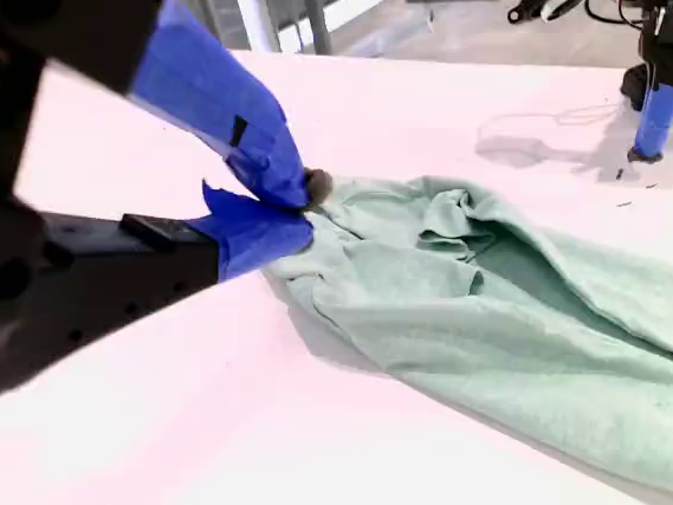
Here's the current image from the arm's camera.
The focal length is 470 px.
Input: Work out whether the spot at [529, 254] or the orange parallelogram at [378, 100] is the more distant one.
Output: I don't see the orange parallelogram anywhere in the frame.
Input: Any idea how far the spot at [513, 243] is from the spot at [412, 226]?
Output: 4.5 centimetres
